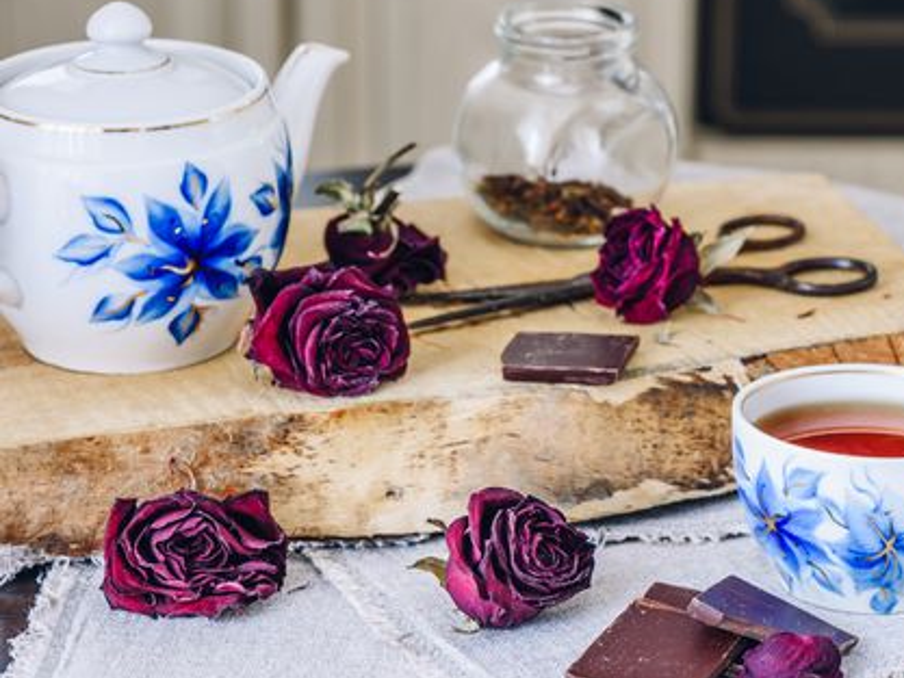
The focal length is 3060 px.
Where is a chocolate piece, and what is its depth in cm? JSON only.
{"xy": [655, 653], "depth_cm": 93.6}
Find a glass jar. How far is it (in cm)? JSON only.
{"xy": [564, 124], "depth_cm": 120.4}
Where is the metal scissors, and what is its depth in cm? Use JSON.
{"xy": [716, 278], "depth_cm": 114.4}
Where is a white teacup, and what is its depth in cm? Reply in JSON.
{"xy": [879, 497], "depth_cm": 94.8}
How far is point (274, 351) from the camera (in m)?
1.026
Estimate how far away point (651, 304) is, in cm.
109.4
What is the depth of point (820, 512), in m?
0.956
